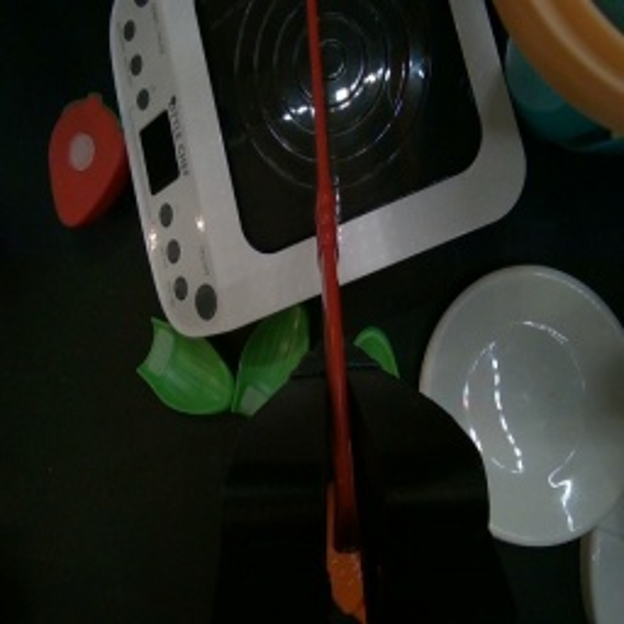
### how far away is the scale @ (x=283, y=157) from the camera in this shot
Roughly 17.5 cm.

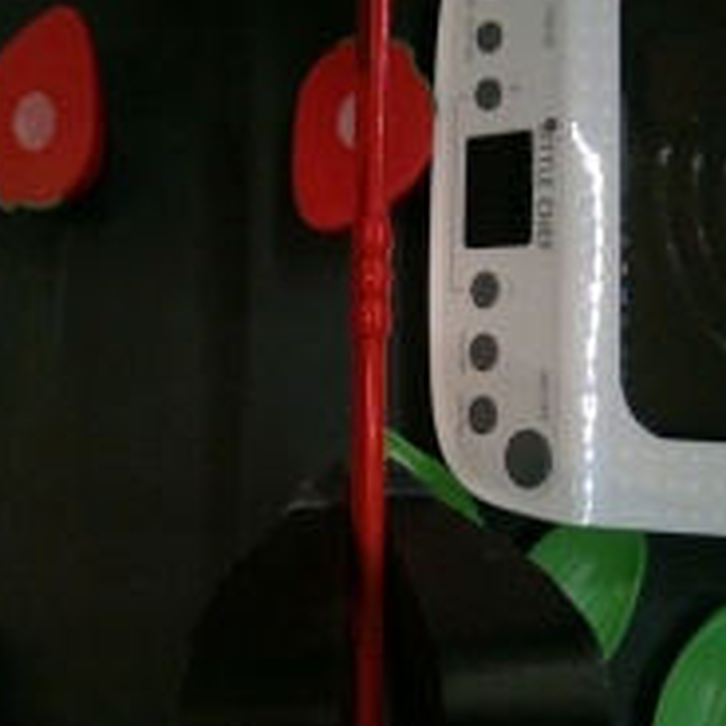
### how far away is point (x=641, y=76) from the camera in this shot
Roughly 21.9 cm.

